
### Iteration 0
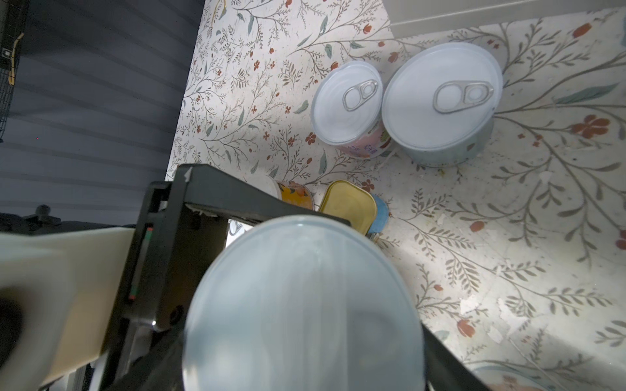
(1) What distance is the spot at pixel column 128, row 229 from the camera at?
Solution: 10.5 centimetres
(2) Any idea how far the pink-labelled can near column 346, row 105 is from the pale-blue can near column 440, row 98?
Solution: 7.7 centimetres
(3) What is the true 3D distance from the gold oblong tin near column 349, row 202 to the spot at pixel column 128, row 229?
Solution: 16.4 centimetres

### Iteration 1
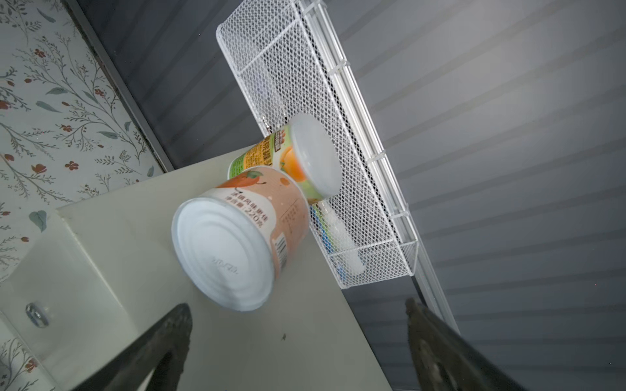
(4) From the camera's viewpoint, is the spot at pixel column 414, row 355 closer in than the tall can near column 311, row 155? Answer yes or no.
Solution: yes
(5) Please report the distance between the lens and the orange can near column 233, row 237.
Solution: 12.7 centimetres
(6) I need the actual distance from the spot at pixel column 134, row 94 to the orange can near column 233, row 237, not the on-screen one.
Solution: 61.7 centimetres
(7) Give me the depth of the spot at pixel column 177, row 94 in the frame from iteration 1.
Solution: 49.7 centimetres
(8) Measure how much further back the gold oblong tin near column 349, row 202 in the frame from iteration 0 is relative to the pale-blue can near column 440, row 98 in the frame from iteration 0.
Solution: 4.8 centimetres
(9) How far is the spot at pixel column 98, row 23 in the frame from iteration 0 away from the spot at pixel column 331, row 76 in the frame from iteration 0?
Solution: 57.6 centimetres
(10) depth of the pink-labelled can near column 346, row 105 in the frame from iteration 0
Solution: 20.7 centimetres
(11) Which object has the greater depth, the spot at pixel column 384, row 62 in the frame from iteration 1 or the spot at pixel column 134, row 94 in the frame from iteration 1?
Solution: the spot at pixel column 134, row 94 in the frame from iteration 1
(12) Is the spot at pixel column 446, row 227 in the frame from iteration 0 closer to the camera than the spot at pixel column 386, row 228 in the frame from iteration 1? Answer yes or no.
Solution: yes
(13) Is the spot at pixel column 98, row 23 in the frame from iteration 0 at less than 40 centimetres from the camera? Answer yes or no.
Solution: no
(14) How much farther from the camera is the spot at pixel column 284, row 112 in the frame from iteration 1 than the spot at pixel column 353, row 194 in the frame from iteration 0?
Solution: 11.0 centimetres
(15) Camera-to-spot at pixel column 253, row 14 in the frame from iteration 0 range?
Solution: 42.0 centimetres
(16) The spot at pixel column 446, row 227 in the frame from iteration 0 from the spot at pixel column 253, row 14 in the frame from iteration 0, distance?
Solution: 46.9 centimetres
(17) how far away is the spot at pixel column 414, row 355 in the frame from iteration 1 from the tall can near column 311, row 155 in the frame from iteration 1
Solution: 13.1 centimetres
